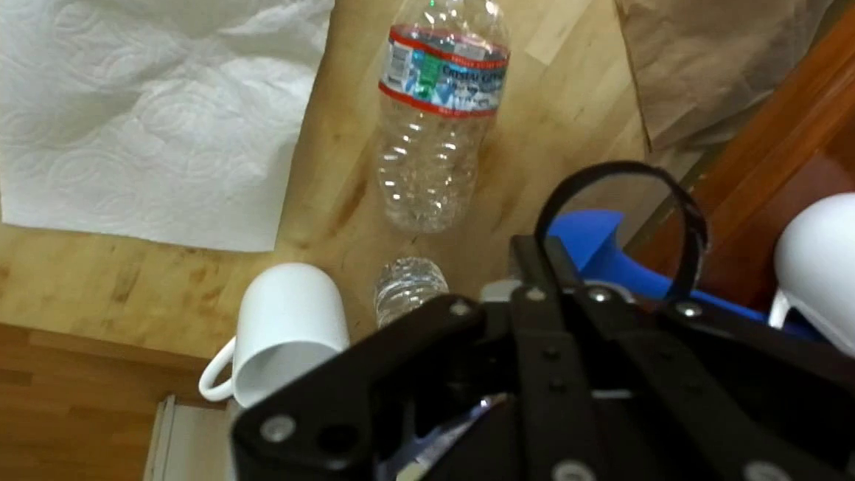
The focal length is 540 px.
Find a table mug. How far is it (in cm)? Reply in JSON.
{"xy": [292, 334], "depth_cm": 35.9}
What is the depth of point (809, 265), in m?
0.298
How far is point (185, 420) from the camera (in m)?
1.803
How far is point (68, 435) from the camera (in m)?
1.780
